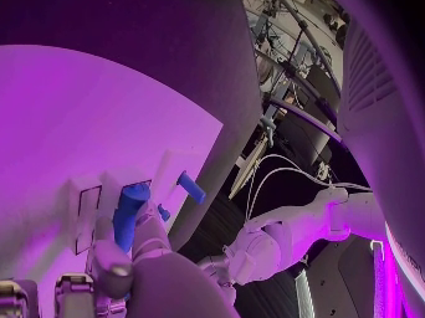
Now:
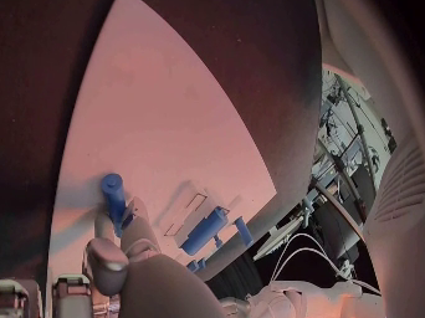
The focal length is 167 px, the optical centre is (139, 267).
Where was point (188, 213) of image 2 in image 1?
[88, 218]
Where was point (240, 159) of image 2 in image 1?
[139, 110]
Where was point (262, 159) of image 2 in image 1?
[180, 93]
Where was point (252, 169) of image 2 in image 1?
[170, 112]
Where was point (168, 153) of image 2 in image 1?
[8, 181]
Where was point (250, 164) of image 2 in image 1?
[162, 108]
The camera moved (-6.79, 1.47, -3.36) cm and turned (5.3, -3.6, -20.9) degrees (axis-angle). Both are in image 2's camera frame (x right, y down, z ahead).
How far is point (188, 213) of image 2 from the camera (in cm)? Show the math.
Same point in image 1: (88, 218)
Lens distortion: too large to triangulate
Depth: about 15.8 cm
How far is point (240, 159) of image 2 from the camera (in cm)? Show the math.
Same point in image 1: (139, 110)
Lens distortion: too large to triangulate
Depth: about 14.3 cm
